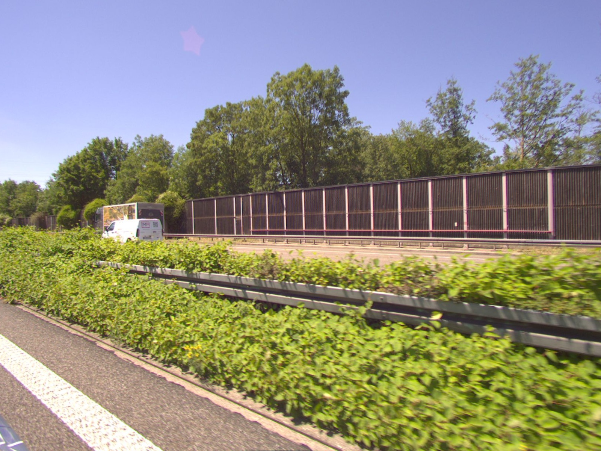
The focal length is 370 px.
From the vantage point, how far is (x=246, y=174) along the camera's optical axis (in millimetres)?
39907

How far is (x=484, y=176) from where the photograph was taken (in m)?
21.5

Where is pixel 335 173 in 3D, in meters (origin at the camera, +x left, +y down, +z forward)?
(-3.35, -4.82, 36.04)

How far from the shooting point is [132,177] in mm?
56531

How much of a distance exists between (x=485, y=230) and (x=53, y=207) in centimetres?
7238

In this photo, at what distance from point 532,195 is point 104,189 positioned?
5936cm

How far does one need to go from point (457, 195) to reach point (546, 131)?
7.65 meters

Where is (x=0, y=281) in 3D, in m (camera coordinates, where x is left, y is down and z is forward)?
(6.92, 1.25, 8.31)

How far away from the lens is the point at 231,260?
5.92 metres

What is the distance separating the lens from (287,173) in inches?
1538

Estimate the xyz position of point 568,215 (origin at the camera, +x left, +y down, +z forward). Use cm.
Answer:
(-1336, -50, 1943)

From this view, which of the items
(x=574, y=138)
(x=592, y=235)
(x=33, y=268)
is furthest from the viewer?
(x=574, y=138)

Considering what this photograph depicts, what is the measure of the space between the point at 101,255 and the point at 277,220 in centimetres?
2316

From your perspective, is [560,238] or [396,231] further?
[396,231]

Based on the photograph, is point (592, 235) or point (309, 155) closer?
point (592, 235)

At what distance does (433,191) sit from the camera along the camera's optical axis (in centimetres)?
2334

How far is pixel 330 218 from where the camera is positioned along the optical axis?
92.1ft

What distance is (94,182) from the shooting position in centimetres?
5991

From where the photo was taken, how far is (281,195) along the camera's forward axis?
31.0 metres

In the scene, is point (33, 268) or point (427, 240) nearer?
point (33, 268)

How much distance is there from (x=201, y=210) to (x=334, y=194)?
1718cm

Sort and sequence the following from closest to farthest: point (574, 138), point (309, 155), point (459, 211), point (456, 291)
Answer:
point (456, 291), point (459, 211), point (574, 138), point (309, 155)

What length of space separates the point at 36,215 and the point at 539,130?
8360 centimetres
